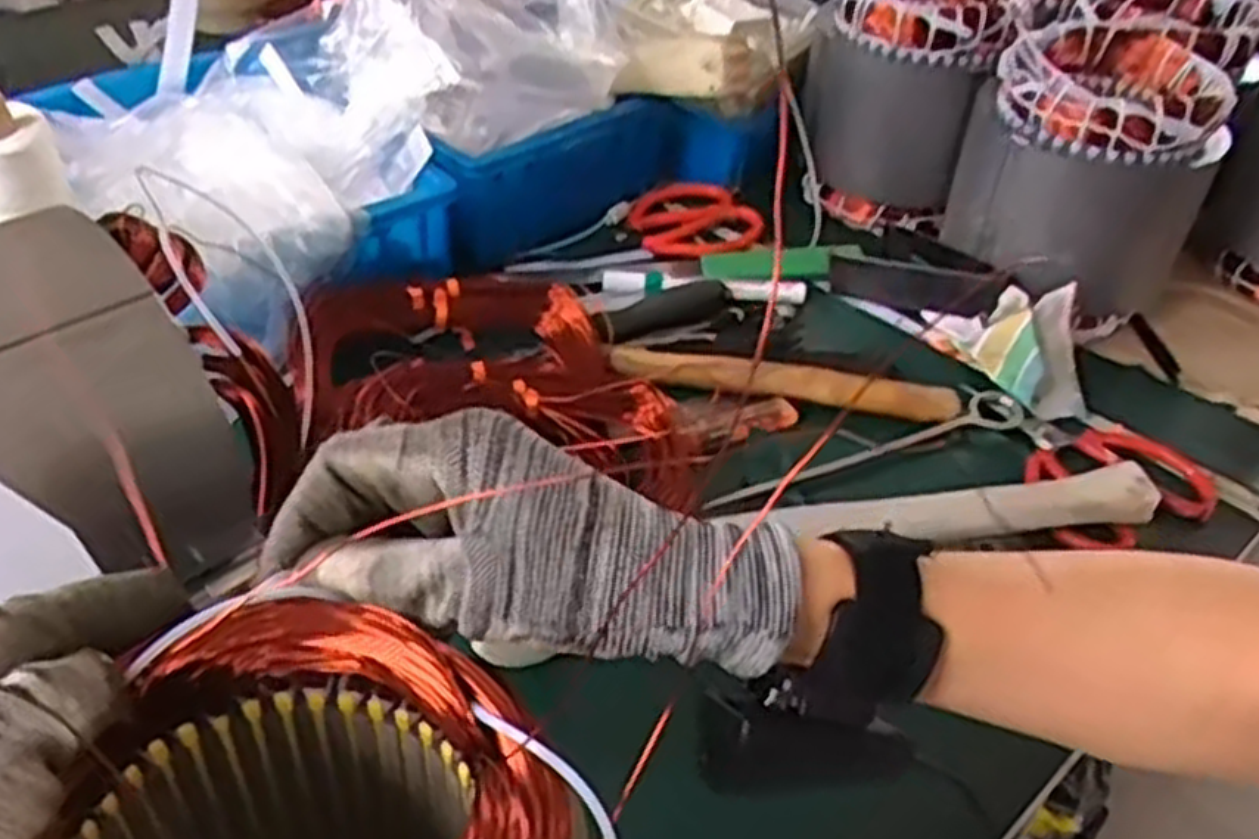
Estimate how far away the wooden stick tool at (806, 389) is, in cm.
66.3
